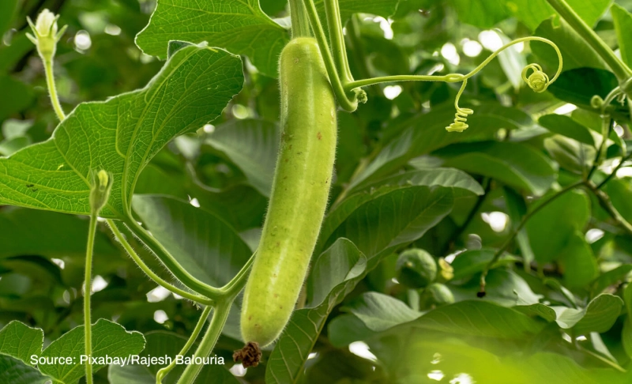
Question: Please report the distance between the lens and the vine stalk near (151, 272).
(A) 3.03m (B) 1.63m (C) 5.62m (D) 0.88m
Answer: D

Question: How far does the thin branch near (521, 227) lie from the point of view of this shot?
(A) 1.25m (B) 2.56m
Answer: A

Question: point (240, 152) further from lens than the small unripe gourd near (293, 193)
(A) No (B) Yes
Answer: B

